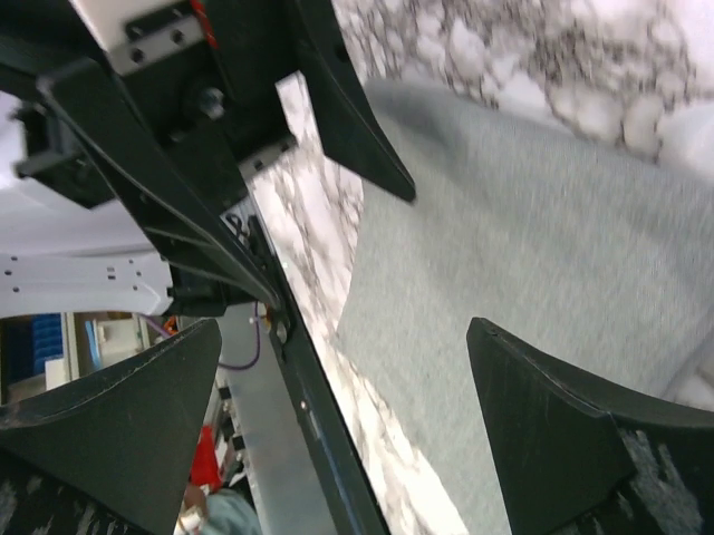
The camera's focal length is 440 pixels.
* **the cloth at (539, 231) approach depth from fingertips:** 81 mm
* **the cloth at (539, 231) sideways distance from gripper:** Right by 101 mm
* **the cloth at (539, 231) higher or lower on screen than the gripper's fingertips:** Higher
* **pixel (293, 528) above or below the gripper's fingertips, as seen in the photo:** Below
